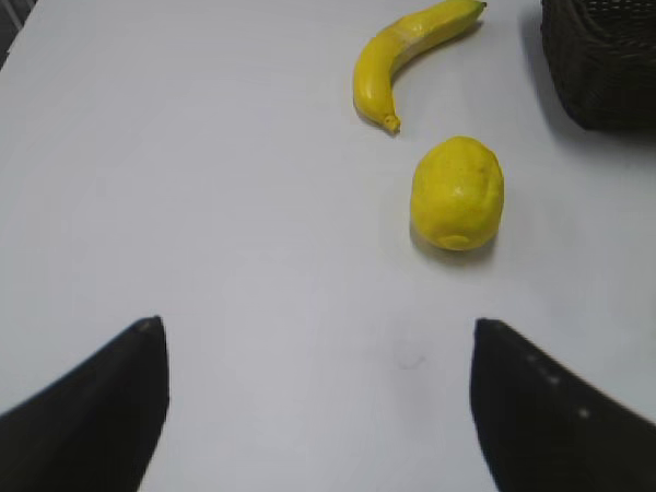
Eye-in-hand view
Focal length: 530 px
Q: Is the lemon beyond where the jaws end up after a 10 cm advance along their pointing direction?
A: yes
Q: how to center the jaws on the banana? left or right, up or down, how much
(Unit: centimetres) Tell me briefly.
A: Jog 8.2 cm to the right and 3.6 cm up.
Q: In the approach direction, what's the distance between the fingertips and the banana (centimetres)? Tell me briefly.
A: Estimated 40.4 cm.
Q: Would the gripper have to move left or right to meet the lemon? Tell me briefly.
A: right
